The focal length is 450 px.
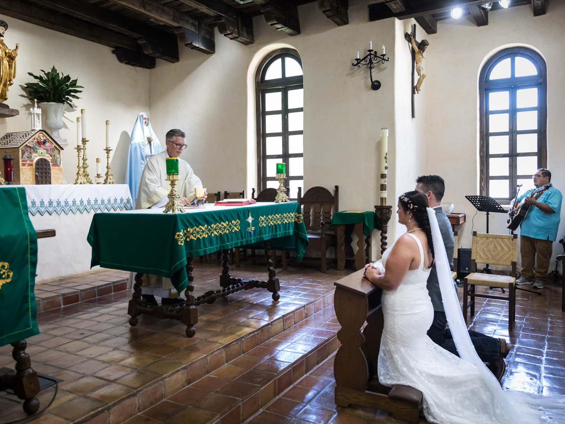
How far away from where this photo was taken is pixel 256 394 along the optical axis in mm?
2973

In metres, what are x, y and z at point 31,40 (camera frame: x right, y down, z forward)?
(-3.68, -2.51, 6.52)

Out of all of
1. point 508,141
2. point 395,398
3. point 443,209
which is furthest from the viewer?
point 508,141

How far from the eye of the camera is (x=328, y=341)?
13.2 feet

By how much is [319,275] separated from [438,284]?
311 cm

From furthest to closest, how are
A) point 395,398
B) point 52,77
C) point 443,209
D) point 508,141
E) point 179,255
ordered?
point 508,141, point 52,77, point 443,209, point 179,255, point 395,398

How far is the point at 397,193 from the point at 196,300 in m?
3.63

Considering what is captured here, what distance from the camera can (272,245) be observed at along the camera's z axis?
17.2 ft

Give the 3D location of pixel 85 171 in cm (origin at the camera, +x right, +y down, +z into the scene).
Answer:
(-266, -54, 605)

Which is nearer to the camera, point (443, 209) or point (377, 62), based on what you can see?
point (443, 209)

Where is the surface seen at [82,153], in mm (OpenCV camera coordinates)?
(-3141, -919, 7028)

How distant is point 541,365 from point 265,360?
2.25m

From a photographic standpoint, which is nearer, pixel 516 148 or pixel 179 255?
pixel 179 255

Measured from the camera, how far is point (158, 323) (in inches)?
160

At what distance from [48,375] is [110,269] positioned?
366 cm

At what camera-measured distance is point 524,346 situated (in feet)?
13.7

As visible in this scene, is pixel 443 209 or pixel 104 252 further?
pixel 443 209

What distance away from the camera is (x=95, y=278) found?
5.48 meters

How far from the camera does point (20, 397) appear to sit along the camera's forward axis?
7.77 feet

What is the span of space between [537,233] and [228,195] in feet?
15.8

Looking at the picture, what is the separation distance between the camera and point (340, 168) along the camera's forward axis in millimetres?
6919

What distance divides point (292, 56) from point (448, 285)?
5.72 metres

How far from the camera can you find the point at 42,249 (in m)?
5.30
